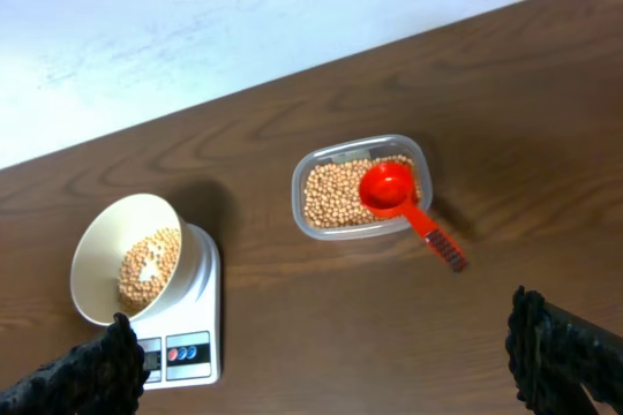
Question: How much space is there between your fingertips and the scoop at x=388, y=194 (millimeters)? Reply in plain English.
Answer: Straight-line range from the fingertips to the scoop at x=388, y=194: 365 mm.

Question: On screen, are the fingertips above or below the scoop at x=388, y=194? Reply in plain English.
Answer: The fingertips appear below the scoop at x=388, y=194 in the image.

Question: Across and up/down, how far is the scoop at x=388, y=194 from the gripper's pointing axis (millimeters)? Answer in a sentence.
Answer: The alignment correction needed for the scoop at x=388, y=194 in the tool frame is 89 mm right and 101 mm down.

